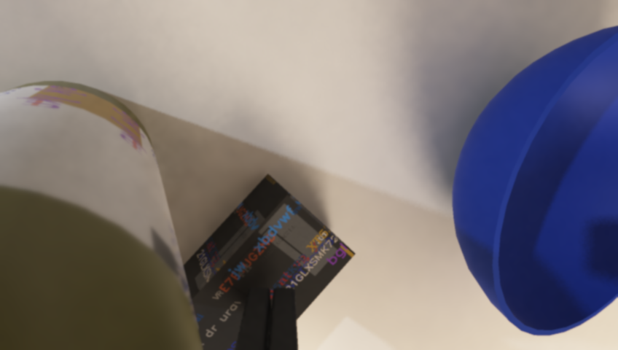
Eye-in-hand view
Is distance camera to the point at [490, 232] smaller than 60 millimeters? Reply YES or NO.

NO

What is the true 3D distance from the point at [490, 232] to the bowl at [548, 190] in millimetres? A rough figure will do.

115 millimeters

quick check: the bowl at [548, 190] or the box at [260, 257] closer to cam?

the box

